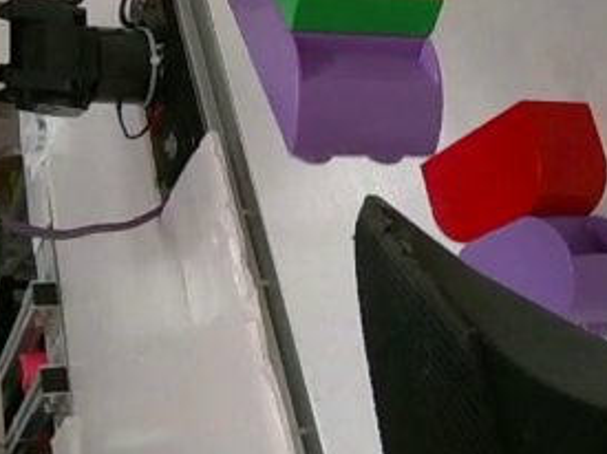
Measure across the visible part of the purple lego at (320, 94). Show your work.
Physical size ~ 2.6 cm
Opposite edges: (294, 153), (346, 36)
Size in pixels = sqrt((346 - 294)**2 + (153 - 36)**2) = 128 px
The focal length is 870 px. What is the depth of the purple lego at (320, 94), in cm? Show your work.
Depth = focal length * physical size / size in pixels = 870 * 2.6 / 128 = 17.7 cm
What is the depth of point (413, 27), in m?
0.175
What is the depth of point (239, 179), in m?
0.594
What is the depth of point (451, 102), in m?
0.387
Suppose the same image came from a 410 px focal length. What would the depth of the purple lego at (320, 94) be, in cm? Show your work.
Depth = focal length * physical size / size in pixels = 410 * 2.6 / 128 = 8.3 cm
